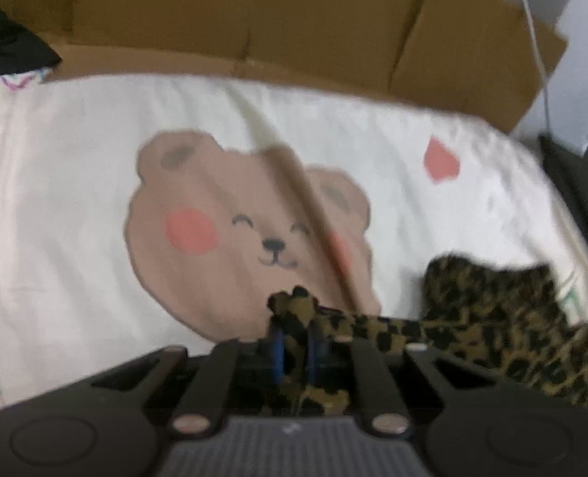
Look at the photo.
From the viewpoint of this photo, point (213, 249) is 0.230m away.
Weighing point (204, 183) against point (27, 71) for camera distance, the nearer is point (204, 183).
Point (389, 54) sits 0.407m from the camera.
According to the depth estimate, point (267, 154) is 0.290m from the camera.
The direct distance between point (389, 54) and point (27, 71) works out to 0.493m.
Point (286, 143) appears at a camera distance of 0.308m.
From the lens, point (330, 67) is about 0.434m away.
